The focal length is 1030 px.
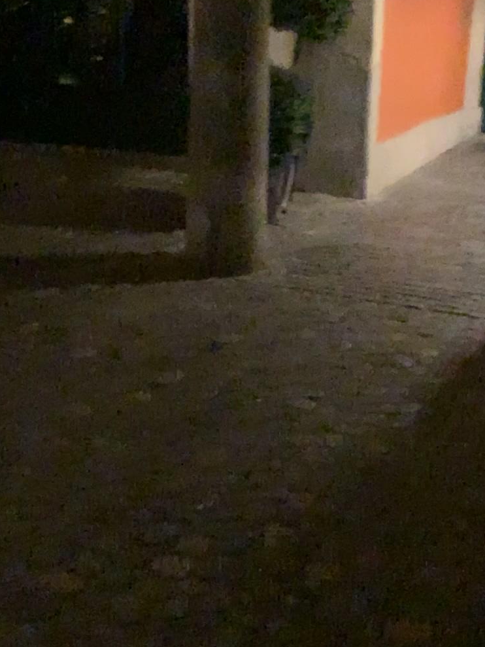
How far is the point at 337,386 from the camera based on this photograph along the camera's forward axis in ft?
12.5

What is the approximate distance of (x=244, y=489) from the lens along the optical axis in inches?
120

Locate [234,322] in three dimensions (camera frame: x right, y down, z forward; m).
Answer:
(-0.03, 0.00, 4.41)

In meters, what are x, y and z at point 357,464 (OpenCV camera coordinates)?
(0.35, 0.44, 3.21)

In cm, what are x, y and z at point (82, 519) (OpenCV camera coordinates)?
(-43, 53, 285)

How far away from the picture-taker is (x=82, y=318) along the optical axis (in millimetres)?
4391

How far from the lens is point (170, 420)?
3.46 meters

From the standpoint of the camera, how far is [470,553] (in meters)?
2.74

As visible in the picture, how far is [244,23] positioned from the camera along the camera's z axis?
4.88 meters

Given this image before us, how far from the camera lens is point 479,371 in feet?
13.1

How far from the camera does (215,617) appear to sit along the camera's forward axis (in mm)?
2444

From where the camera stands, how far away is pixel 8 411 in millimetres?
3476
